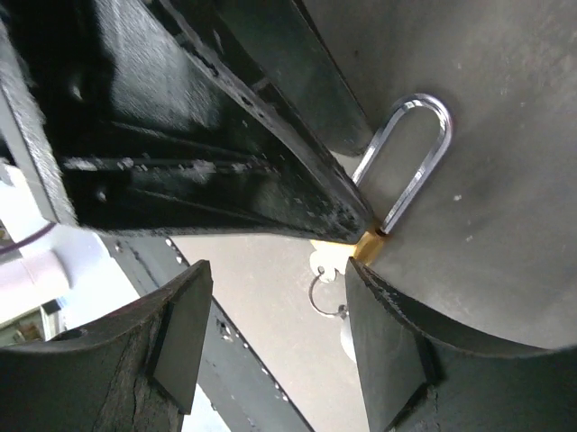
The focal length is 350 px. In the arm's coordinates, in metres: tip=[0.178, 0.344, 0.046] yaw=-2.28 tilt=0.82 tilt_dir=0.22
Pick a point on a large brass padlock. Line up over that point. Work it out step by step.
Large brass padlock: at (329, 258)
Going straight down, the gripper lands at: (327, 238)
Gap right in the picture ≈ 0.007 m
Gap up in the picture ≈ -0.005 m
Picture right, in the arm's axes = (cos(yaw), sin(yaw)) = (cos(-2.28), sin(-2.28)) = (-0.651, -0.759)
Picture up, in the arm's axes = (-sin(yaw), cos(yaw)) = (0.759, -0.651)
Move = gap right · picture right + gap up · picture up = 0.007 · (-0.651, -0.759) + (-0.005) · (0.759, -0.651) = (-0.008, -0.002) m
Goal = tip + move = (0.178, 0.344) + (-0.008, -0.002) = (0.170, 0.342) m
Length of the move = √((-0.008)² + (-0.002)²) = 0.008 m
Lined up before the move (within 0.02 m)? 0.008 < 0.02, so yes
